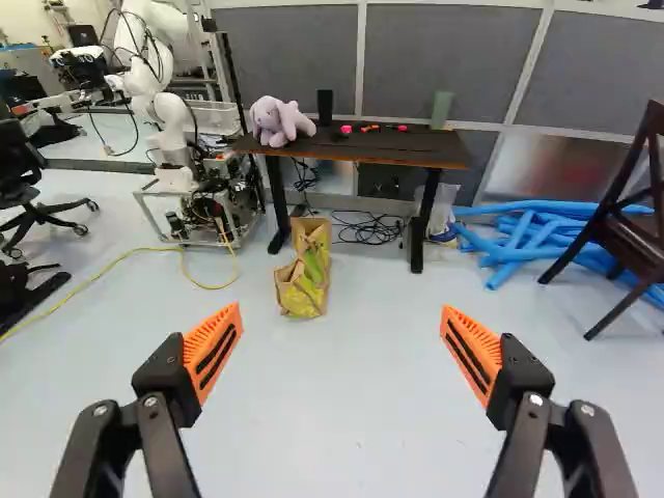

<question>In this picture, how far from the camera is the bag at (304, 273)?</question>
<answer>1.09m</answer>
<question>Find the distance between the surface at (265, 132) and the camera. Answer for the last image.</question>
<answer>1.09m</answer>
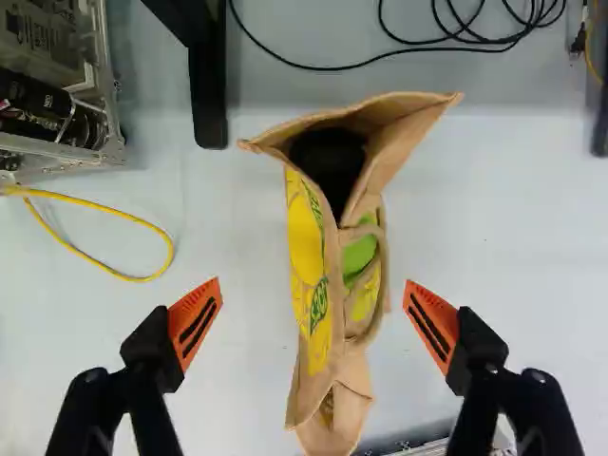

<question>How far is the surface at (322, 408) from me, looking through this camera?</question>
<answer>0.37m</answer>
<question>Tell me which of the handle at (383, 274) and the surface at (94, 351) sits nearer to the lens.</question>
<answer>The handle at (383, 274)</answer>
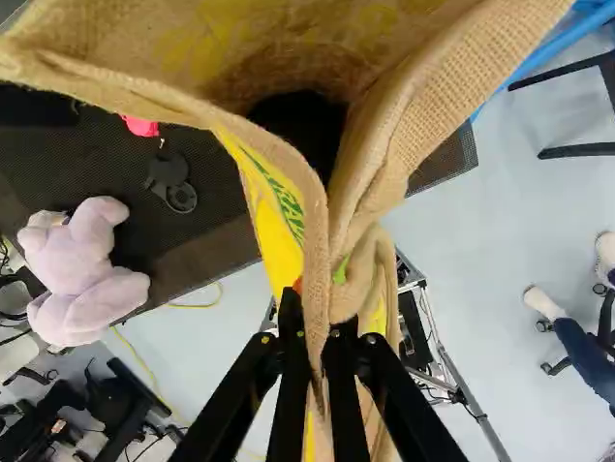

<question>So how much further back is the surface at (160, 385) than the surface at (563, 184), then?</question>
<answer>0.48m</answer>
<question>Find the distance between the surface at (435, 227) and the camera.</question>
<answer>1.16m</answer>
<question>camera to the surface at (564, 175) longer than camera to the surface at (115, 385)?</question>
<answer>No</answer>
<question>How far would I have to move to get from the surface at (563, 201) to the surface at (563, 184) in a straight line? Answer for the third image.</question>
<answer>0.09m</answer>
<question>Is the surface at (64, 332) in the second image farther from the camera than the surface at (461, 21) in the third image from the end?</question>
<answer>No</answer>
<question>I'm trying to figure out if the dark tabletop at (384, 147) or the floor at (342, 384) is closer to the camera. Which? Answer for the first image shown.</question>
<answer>The floor</answer>
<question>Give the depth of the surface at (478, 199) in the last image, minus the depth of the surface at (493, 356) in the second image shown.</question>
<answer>1.00m</answer>
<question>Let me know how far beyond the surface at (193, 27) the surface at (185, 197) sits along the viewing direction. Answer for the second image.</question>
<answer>0.16m</answer>
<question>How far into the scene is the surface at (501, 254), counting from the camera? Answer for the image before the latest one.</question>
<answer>0.51m</answer>
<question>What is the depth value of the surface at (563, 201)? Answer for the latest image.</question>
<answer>1.09m</answer>
